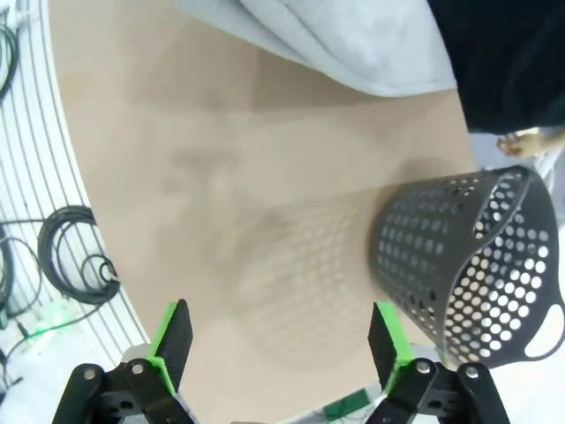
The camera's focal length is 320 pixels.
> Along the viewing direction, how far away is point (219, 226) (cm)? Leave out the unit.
39.4
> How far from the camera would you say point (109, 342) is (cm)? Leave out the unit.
49.8
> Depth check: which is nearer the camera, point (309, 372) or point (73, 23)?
point (73, 23)
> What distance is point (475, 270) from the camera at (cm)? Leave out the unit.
42.3
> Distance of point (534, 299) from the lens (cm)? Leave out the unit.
32.5
